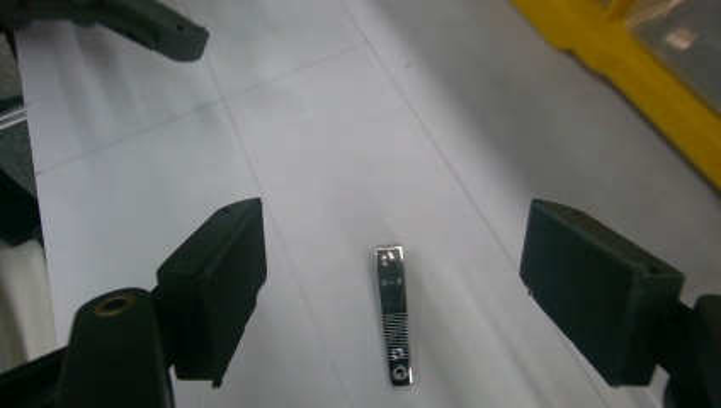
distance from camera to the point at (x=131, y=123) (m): 0.21
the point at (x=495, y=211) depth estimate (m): 0.18
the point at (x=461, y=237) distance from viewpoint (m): 0.18
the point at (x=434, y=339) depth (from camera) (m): 0.16
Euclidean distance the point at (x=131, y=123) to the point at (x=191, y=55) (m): 0.07
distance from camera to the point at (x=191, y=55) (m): 0.16
